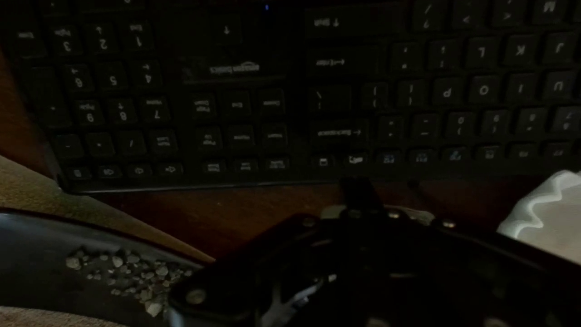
**Question:** what is distance of pixel [7, 229] to the camera
A rough figure will do.
**Answer:** It's roughly 21cm from the lens.

**Question:** what is distance of pixel [21, 269] to the camera
A rough figure will do.
**Answer:** It's roughly 24cm from the lens.

**Question:** what is distance of pixel [484, 174] to the camera
A rough figure will do.
**Answer:** It's roughly 20cm from the lens.

**Question:** what is distance of pixel [322, 88] to the camera
A rough figure will do.
**Answer:** It's roughly 18cm from the lens.

**Question:** what is distance of pixel [495, 263] to the camera
A rough figure will do.
**Answer:** It's roughly 10cm from the lens.

**Question:** what is distance of pixel [398, 128] to the camera
A rough figure will do.
**Answer:** It's roughly 19cm from the lens.

